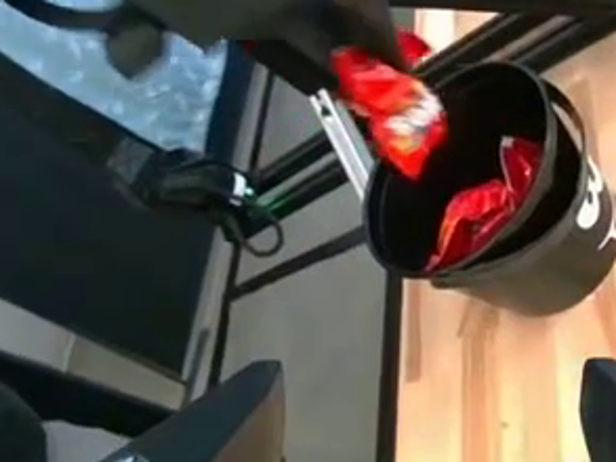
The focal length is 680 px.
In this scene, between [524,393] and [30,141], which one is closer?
[524,393]

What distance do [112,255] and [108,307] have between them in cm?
19.0

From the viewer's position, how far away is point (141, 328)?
2.511m

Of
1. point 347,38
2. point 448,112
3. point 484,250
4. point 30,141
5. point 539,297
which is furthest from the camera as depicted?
point 30,141

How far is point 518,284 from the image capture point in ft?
1.281

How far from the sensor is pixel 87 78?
2530mm

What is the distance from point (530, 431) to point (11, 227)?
2.178 metres

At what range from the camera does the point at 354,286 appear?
2041 mm

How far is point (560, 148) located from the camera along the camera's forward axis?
1.200 ft

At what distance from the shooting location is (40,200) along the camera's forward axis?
2.392 m

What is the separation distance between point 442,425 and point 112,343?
2112 mm

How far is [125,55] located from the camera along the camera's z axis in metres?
0.302

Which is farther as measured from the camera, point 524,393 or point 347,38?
point 524,393

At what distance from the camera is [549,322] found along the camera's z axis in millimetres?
440

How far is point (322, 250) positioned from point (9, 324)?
106.1cm

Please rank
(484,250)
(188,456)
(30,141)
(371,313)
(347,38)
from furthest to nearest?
(30,141), (371,313), (484,250), (347,38), (188,456)

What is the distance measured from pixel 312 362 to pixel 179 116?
1197 mm

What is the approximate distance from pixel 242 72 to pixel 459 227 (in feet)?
8.849

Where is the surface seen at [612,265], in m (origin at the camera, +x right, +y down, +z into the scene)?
(0.197, 0.022, 0.421)

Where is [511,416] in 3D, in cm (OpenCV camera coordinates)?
(13.5, 12.2, 43.1)

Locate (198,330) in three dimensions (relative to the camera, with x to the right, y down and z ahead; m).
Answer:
(-0.410, 0.386, 2.671)

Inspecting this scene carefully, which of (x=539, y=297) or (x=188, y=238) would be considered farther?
(x=188, y=238)

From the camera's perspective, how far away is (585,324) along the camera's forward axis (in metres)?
0.419
